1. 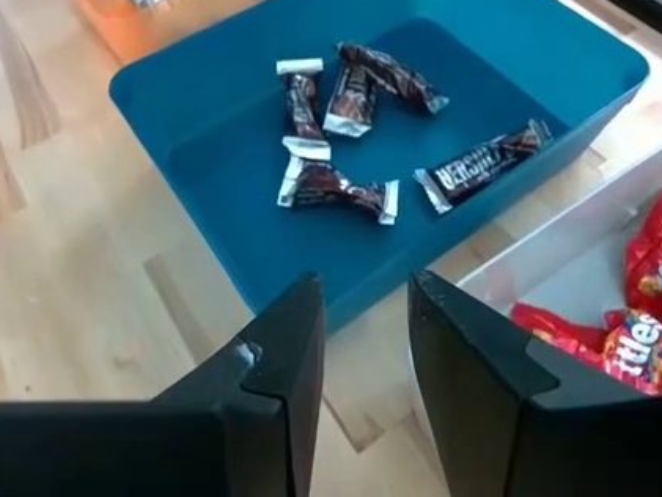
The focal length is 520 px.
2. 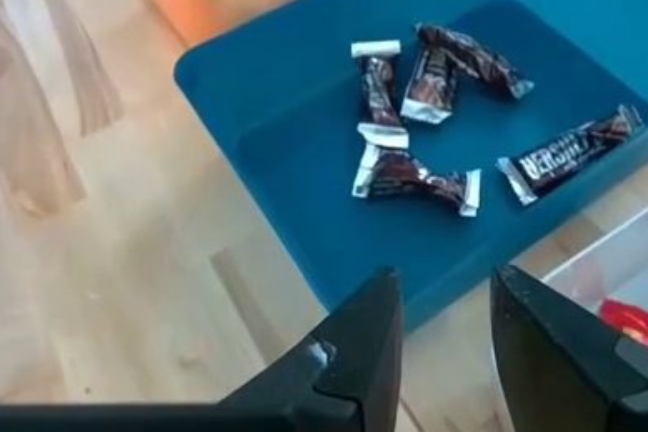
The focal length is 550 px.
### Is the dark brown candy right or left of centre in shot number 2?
right

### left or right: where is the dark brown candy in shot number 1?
right

